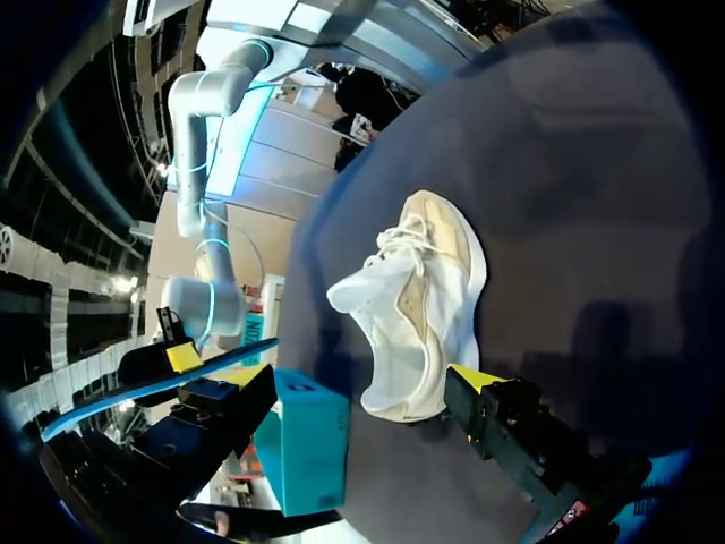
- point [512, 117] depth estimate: 23cm
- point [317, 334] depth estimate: 63cm
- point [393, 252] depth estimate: 27cm
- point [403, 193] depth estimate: 42cm
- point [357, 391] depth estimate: 42cm
